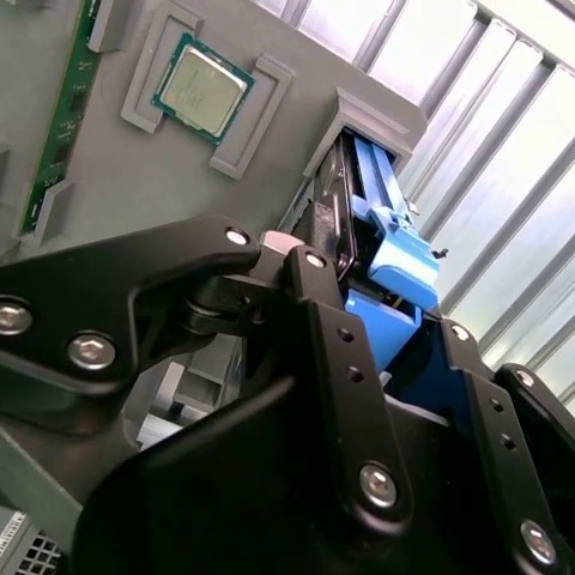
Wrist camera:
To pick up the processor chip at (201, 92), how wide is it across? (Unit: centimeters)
3.6 cm

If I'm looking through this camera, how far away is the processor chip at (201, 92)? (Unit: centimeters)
22.1 cm

